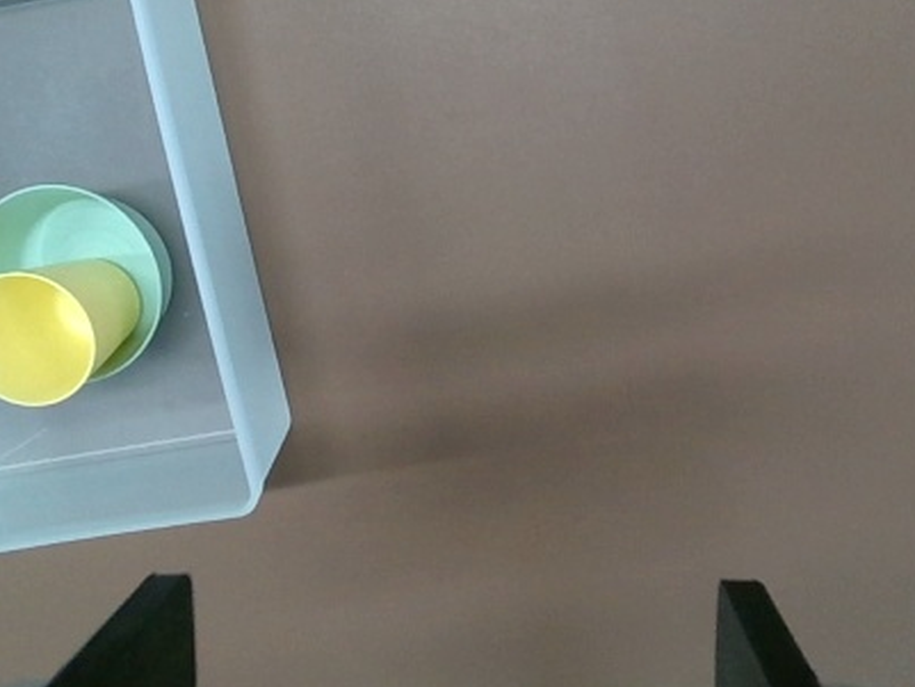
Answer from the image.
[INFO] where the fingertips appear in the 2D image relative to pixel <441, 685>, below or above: above
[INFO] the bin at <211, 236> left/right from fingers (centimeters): 15.6 to the left
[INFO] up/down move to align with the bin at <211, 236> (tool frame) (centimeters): 4.6 up
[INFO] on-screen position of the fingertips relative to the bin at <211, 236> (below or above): below
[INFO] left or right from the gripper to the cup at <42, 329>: left
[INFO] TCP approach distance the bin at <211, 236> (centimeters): 32.2
